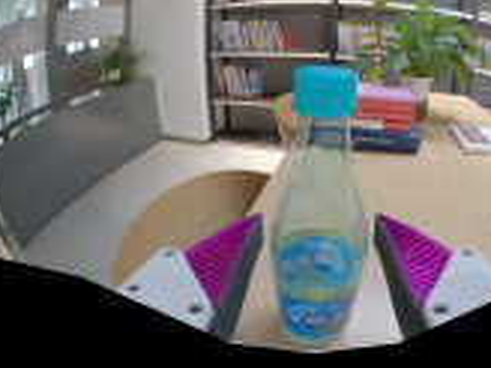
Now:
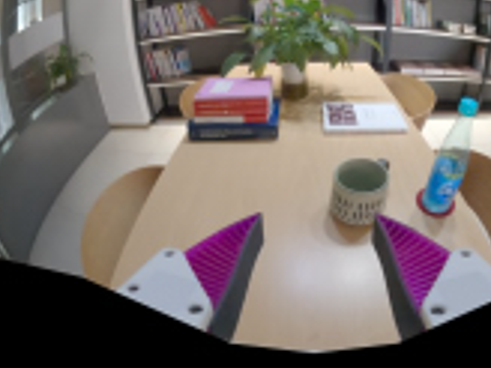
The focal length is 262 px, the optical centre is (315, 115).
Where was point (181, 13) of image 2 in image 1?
[259, 30]
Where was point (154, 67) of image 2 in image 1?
[222, 82]
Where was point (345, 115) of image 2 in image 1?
[477, 136]
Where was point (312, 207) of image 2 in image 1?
[490, 224]
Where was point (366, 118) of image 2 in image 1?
out of view
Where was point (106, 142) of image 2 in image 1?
[155, 151]
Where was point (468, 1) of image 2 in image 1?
out of view
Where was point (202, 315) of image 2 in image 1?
on the gripper
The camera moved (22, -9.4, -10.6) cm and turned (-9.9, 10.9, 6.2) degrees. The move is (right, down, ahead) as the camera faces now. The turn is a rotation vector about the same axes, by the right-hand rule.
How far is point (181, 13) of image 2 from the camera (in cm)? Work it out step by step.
Same point in image 1: (259, 30)
Lens distortion: too large to triangulate
Depth by eye ≈ 187.8 cm
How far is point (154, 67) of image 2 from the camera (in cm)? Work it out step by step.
Same point in image 1: (222, 82)
Lens distortion: too large to triangulate
Depth by eye ≈ 210.9 cm
